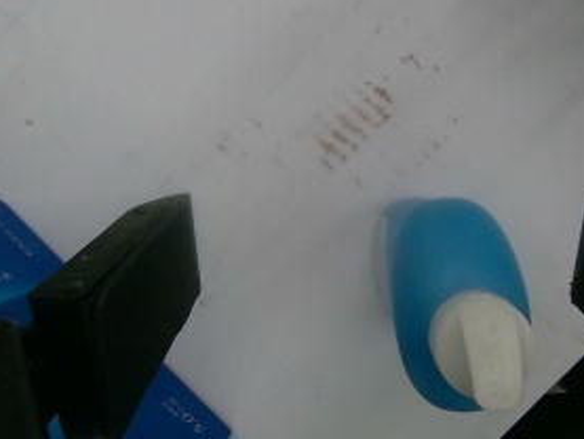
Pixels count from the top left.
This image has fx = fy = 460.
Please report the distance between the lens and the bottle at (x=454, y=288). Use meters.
0.163
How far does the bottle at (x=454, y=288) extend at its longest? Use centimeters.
8.0
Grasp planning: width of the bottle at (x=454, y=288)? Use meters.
0.049
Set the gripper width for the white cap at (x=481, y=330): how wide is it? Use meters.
0.031
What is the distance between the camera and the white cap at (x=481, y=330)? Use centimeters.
14.3
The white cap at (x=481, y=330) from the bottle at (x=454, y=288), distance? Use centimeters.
2.2
